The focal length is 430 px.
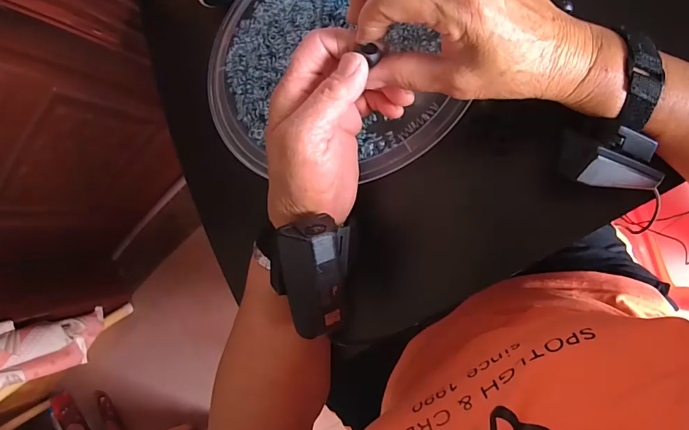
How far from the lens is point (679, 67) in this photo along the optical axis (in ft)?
0.638

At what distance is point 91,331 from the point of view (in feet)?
3.974

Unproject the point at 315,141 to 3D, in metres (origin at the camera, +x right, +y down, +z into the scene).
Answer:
(-0.016, -0.039, 0.228)

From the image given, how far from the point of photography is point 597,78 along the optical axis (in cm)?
19.9

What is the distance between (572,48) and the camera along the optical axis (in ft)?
0.641

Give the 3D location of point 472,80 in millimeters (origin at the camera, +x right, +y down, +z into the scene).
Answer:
(63, -71, 208)

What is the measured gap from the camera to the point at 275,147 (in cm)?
23.7

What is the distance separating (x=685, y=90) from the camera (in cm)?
19.1

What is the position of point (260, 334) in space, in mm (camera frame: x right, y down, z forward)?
(-58, 77, 277)

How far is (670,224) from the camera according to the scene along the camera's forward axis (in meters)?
0.744

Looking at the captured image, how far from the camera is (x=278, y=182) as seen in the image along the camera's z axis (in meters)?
0.245

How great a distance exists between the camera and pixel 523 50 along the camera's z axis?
19.0 cm
